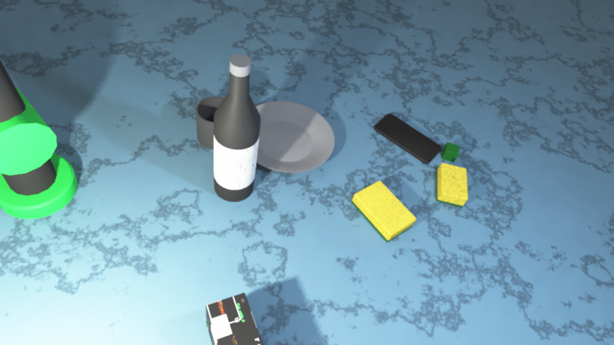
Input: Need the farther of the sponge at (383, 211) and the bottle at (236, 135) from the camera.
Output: the sponge
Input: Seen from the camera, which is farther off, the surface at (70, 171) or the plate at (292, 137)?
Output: the plate at (292, 137)
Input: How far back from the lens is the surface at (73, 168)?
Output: 840 millimetres
